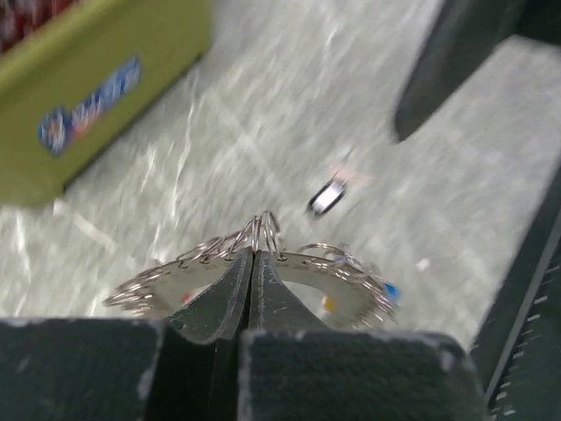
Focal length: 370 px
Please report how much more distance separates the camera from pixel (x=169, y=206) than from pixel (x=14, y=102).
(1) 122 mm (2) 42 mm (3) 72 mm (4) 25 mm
1
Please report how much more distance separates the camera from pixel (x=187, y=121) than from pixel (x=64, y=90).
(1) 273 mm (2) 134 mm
2
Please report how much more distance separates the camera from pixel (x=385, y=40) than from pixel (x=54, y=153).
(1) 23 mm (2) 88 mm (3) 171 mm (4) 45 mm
3
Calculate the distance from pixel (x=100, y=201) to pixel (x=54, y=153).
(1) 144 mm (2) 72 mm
2
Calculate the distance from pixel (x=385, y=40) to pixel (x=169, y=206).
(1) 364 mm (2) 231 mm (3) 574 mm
1
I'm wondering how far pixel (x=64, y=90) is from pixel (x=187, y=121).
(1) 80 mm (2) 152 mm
2
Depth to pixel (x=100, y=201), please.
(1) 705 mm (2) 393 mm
2
